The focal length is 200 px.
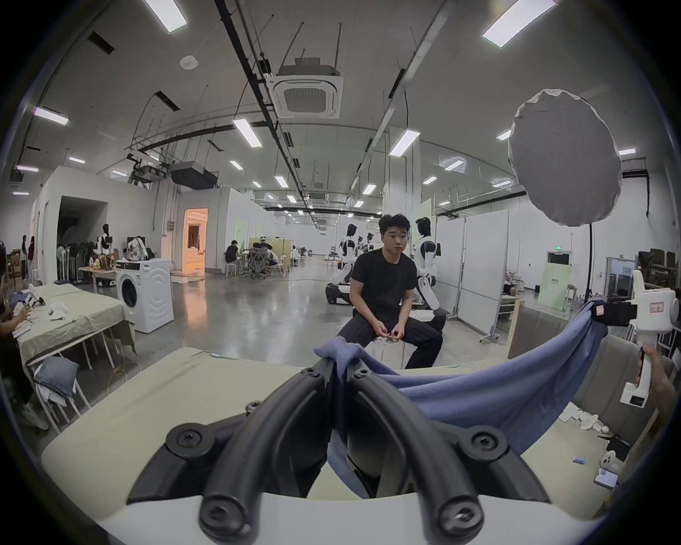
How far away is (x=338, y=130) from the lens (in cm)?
499.0

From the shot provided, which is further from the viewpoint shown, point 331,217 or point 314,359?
point 331,217

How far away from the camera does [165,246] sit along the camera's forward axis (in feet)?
16.279

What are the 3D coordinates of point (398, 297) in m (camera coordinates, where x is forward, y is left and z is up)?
(1.403, -0.412, -0.172)

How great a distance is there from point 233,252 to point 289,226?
2.371m

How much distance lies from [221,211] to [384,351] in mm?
6559

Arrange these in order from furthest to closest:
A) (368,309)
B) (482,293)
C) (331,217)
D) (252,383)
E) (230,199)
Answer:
(331,217), (230,199), (482,293), (368,309), (252,383)

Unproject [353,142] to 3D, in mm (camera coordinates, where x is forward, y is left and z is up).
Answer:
(5494, -401, 4124)

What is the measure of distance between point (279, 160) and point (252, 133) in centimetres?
292.7

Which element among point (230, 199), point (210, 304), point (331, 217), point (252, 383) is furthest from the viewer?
point (331, 217)

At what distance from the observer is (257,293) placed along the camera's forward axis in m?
4.269

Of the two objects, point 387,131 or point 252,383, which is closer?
point 252,383

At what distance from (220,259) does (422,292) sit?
19.932ft

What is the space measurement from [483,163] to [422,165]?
250.1 cm

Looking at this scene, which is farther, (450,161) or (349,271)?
(450,161)

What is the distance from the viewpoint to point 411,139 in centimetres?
333.6

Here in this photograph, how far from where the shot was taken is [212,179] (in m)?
5.344

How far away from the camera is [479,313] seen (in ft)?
8.375

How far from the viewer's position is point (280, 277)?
20.115ft

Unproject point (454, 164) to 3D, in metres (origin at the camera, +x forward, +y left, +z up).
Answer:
(5.556, -3.913, 3.766)

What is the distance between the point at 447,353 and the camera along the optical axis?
1991 mm

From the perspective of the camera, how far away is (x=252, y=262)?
577.9 cm

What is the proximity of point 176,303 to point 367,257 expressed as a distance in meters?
3.542
